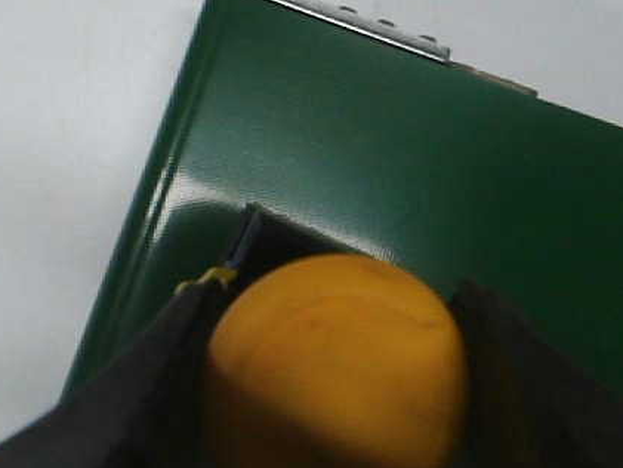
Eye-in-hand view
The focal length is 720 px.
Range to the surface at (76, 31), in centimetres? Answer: 27.7 centimetres
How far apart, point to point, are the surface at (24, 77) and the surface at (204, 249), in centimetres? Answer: 11.4 centimetres
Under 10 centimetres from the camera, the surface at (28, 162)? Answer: No
